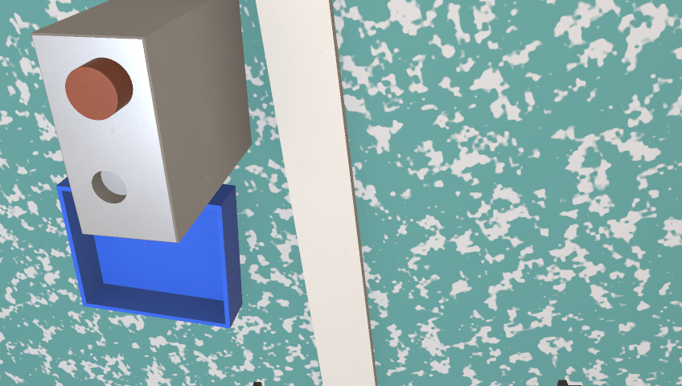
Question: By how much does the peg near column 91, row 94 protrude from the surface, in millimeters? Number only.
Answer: 8

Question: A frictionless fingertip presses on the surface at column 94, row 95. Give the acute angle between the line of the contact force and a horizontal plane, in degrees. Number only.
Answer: 90

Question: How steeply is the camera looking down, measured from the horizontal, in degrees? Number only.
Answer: 59

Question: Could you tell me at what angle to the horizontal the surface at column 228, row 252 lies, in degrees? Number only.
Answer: 88

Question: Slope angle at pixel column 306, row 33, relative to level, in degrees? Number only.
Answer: 0

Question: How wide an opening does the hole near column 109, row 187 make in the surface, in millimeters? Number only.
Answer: 11

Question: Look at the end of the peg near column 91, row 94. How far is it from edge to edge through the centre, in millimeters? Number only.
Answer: 14

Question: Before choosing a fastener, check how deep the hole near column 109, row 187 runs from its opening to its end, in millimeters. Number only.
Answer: 5

